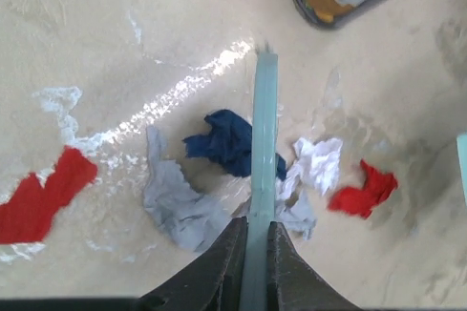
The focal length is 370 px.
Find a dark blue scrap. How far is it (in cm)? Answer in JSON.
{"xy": [226, 145], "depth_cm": 31.0}
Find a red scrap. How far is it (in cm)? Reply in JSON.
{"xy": [20, 220], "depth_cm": 26.5}
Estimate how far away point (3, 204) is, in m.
0.262
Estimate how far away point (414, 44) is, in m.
0.426
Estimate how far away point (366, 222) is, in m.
0.395
